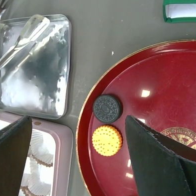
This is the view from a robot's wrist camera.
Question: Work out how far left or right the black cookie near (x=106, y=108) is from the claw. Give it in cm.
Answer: Right by 4.0 centimetres

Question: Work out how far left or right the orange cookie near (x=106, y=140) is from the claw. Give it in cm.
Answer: Right by 4.1 centimetres

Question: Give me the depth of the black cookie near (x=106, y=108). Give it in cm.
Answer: 29.9 centimetres

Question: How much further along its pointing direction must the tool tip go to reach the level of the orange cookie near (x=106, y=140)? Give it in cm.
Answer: 5.8 centimetres

